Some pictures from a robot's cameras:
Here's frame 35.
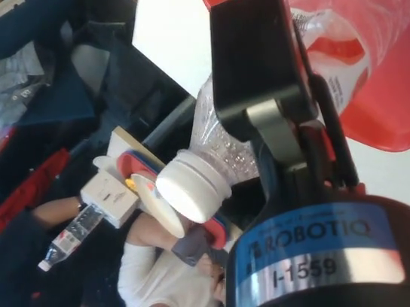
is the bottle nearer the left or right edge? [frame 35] left
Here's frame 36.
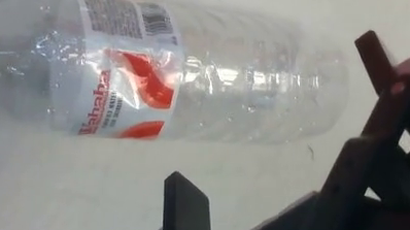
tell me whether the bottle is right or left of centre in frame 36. left
